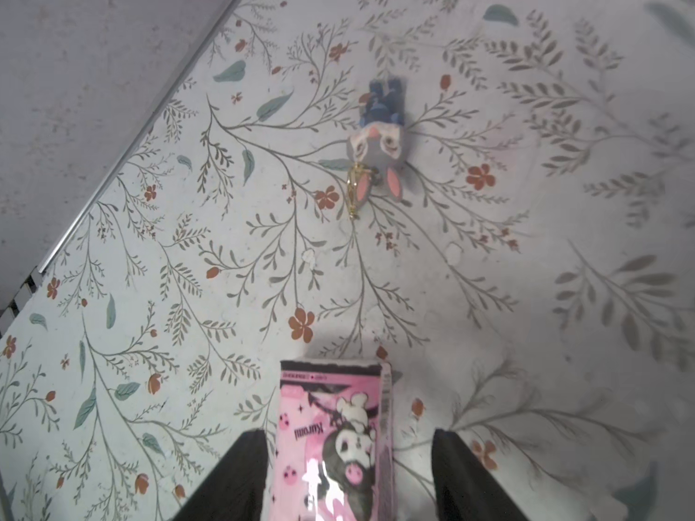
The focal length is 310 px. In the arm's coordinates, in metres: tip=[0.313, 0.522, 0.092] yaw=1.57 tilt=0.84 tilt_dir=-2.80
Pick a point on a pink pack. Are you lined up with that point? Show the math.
Pink pack: at (336, 464)
Spot straight below the gripper: (386, 430)
Offset right in the picture ≈ -0.021 m
Offset up in the picture ≈ -0.013 m
Picture right, in the arm's axes = (cos(yaw), sin(yaw)) = (cos(1.57), sin(1.57)) = (0.001, 1.000)
Picture up, in the arm's axes = (-sin(yaw), cos(yaw)) = (-1.000, 0.001)
Move = offset right × picture right + offset up × picture up = -0.021 × (0.001, 1.000) + (-0.013) × (-1.000, 0.001) = (0.013, -0.021) m
Goal = tip + move = (0.313, 0.522) + (0.013, -0.021) = (0.326, 0.501) m
Distance to move = √(0.013² + (-0.021)²) = 0.025 m
Lined up (within 0.02 m)? 0.025 ≥ 0.02, so no
